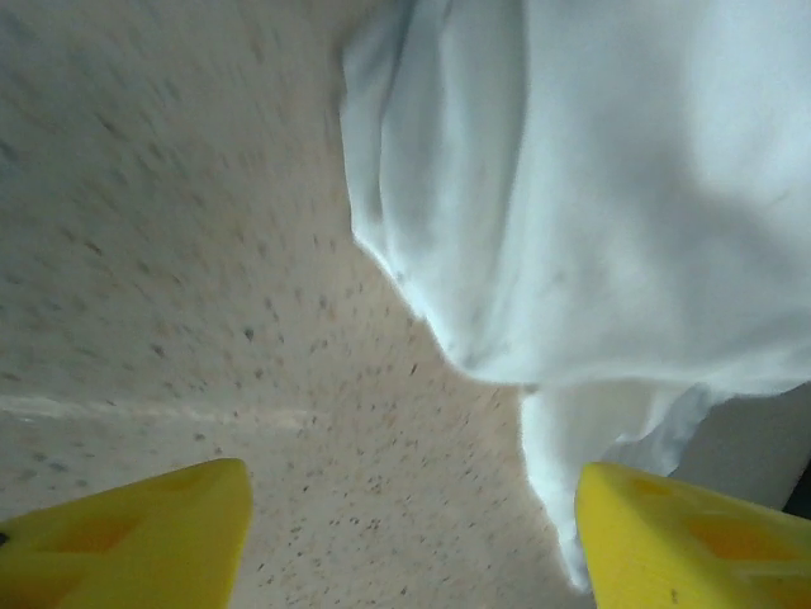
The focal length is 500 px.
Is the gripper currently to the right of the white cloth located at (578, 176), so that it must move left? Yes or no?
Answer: No
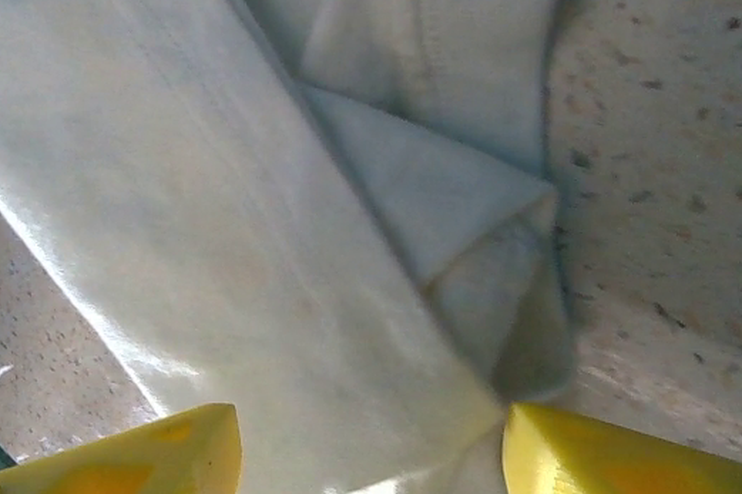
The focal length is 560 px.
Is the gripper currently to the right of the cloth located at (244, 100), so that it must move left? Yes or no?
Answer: Yes
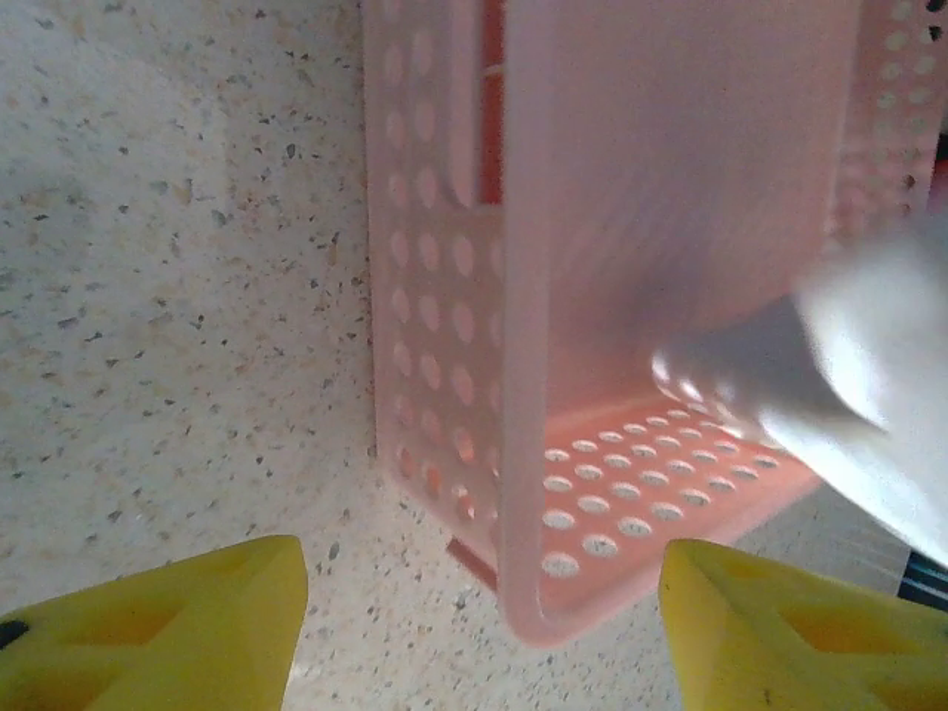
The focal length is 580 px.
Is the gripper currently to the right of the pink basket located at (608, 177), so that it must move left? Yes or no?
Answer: No
